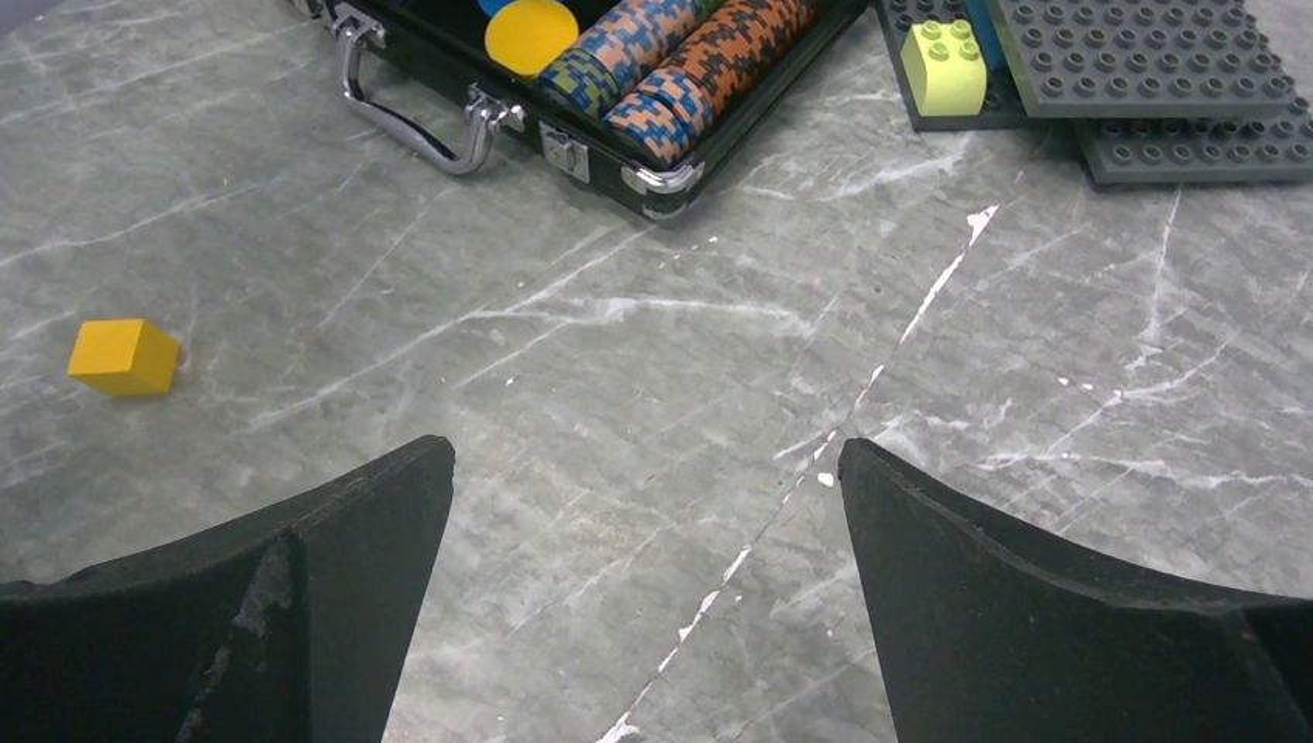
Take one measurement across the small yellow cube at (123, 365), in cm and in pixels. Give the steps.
Physical span ~ 3.2 cm
Edges: (123, 319), (123, 395)
Span in the image = 395 - 319 = 76 px
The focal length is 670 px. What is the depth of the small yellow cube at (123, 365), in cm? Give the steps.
Depth = focal length * physical span / span in the image = 670 * 3.2 / 76 = 28.2 cm
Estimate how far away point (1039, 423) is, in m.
0.293
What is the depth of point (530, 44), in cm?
35.4
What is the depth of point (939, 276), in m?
0.325
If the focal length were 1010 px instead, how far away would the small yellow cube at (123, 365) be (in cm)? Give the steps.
Depth = focal length * physical span / span in the image = 1010 * 3.2 / 76 = 42.5 cm
